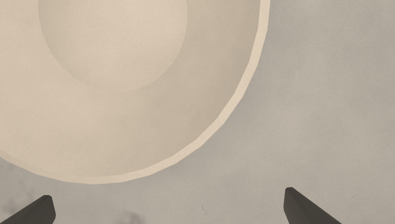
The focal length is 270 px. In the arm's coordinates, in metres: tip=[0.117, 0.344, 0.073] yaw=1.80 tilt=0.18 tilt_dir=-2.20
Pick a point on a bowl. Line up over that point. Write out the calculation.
Bowl: at (120, 81)
Where the gripper would land: (180, 171)
Gap right in the image ≈ -0.027 m
Gap up in the image ≈ 0.047 m
Image right, in the arm's axes = (cos(yaw), sin(yaw)) = (cos(1.80), sin(1.80)) = (-0.227, 0.974)
Image up, in the arm's axes = (-sin(yaw), cos(yaw)) = (-0.974, -0.227)
Move = gap right × image right + gap up × image up = -0.027 × (-0.227, 0.974) + 0.047 × (-0.974, -0.227) = (-0.040, -0.037) m
Goal = tip + move = (0.117, 0.344) + (-0.040, -0.037) = (0.077, 0.307) m
Distance to move = √((-0.040)² + (-0.037)²) = 0.054 m
Already lined up (within 0.02 m)? 0.054 ≥ 0.02, so no
